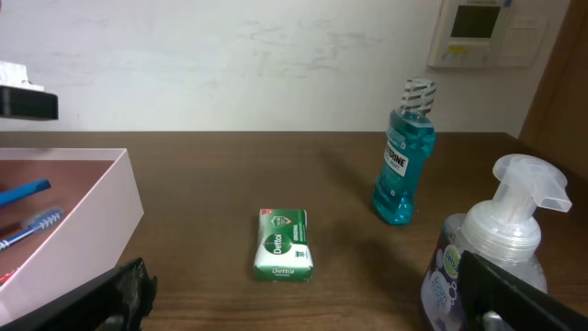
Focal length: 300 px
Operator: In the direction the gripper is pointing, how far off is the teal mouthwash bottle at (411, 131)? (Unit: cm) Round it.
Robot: About 24 centimetres.
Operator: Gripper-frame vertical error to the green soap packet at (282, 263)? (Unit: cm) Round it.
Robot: Shift 13 centimetres down.
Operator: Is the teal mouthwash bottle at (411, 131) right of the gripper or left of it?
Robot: Right, I think.
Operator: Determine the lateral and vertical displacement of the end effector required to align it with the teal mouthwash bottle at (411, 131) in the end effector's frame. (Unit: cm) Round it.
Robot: It's 13 centimetres right and 3 centimetres down.
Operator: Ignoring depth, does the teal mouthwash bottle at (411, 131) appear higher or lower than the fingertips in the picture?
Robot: In the picture, the teal mouthwash bottle at (411, 131) appears higher than the fingertips.
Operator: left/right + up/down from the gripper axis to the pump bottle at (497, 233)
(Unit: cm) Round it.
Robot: It's 13 centimetres right and 5 centimetres down in the gripper's frame.
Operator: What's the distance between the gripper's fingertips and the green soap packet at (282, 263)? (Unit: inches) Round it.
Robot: approx 8 inches
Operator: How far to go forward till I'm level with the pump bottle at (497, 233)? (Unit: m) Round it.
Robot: I'd say 0.09 metres.
